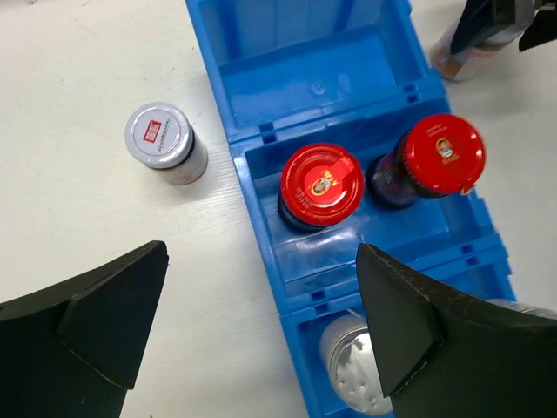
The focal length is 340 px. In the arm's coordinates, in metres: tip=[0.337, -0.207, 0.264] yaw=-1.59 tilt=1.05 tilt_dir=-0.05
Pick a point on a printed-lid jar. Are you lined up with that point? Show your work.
Printed-lid jar: at (159, 139)
Going straight down, the gripper lands at: (258, 261)
Error right in the image ≈ -0.093 m
Error up in the image ≈ 0.110 m
Image right, in the arm's axes = (cos(yaw), sin(yaw)) = (cos(-1.59), sin(-1.59)) = (-0.019, -1.000)
Image up, in the arm's axes = (-sin(yaw), cos(yaw)) = (1.000, -0.019)
Move = error right × image right + error up × image up = -0.093 × (-0.019, -1.000) + 0.110 × (1.000, -0.019) = (0.112, 0.091) m
Target = tip + move = (0.337, -0.207) + (0.112, 0.091) = (0.449, -0.116) m
Distance to move = √(0.112² + 0.091²) = 0.144 m
Lined up (within 0.02 m)? 0.144 ≥ 0.02, so no
